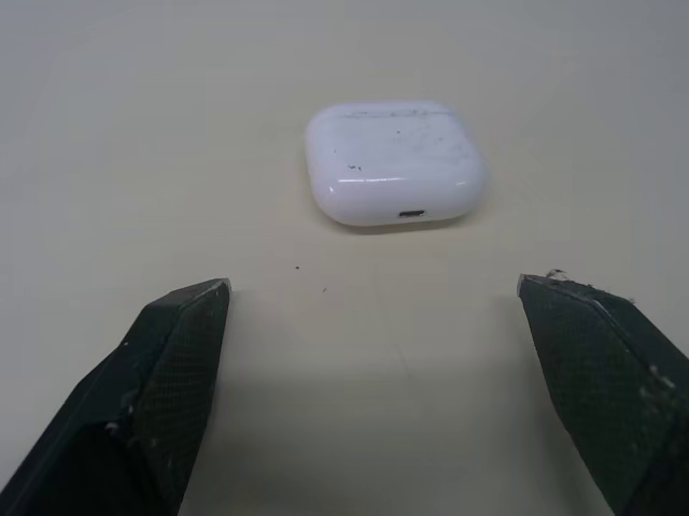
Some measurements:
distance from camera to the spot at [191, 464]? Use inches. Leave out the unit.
2.9
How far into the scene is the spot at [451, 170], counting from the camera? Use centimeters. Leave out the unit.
11.3
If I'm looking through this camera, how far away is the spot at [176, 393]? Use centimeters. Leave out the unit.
6.8
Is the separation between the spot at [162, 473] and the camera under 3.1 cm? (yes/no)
no
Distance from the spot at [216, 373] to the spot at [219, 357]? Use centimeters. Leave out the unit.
0.5
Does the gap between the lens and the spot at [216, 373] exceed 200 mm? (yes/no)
no
